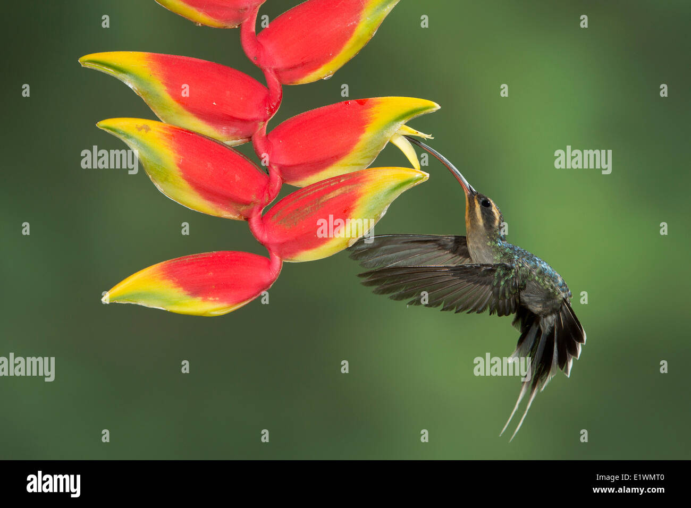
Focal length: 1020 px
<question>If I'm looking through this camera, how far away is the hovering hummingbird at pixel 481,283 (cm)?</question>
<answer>44.1 cm</answer>
